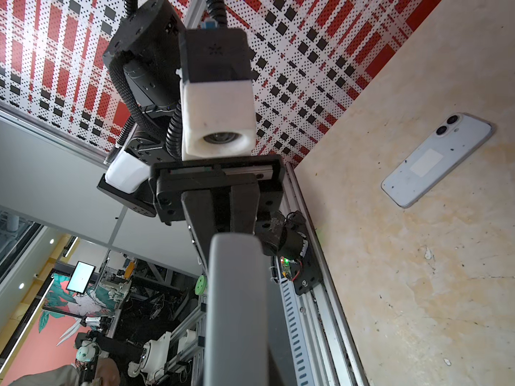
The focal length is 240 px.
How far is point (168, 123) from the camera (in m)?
0.245
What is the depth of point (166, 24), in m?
0.173
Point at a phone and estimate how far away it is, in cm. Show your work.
Pixel: (455, 139)
Endpoints: (423, 141), (450, 171)
Span in pixels = sqrt((450 - 423)**2 + (171 - 141)**2) = 40 px
Physical span ~ 6.6 cm
Distance = focal length * physical span / span in pixels = 240 * 6.6 / 40 = 39.6 cm
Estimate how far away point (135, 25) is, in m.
0.183
